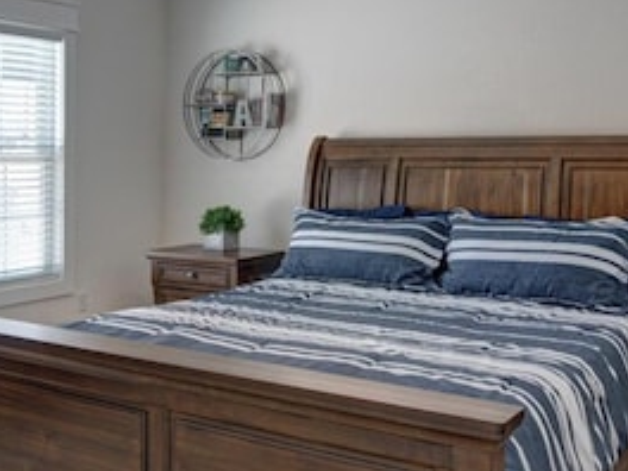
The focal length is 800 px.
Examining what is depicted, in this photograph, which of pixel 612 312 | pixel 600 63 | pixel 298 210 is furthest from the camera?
pixel 298 210

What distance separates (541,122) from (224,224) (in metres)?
1.85

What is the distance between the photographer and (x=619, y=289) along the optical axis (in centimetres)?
318

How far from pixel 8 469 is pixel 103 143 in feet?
8.84

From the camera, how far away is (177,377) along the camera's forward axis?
2206mm

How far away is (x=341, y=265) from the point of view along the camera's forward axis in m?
3.79

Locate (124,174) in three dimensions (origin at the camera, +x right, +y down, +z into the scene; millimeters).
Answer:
(-1192, -399, 5166)

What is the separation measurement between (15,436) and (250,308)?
0.95 metres

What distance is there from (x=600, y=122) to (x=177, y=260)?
2.36 meters

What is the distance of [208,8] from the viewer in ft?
16.7

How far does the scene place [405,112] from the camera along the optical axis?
4.34 metres

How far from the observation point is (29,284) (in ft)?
15.3

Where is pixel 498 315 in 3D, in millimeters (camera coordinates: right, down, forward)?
(701, 295, 3031)

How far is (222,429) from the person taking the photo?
218 centimetres

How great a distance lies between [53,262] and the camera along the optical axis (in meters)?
4.81

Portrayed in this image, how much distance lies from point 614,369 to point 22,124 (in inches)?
135

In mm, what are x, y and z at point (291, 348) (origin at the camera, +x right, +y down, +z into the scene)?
(-64, 341, 2522)

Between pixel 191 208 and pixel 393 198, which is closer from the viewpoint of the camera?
pixel 393 198

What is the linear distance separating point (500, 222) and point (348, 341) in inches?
50.4

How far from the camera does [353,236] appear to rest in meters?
3.83

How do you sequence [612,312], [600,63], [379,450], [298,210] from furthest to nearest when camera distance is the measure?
[298,210], [600,63], [612,312], [379,450]

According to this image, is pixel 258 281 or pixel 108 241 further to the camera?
pixel 108 241

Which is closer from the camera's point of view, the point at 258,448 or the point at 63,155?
the point at 258,448
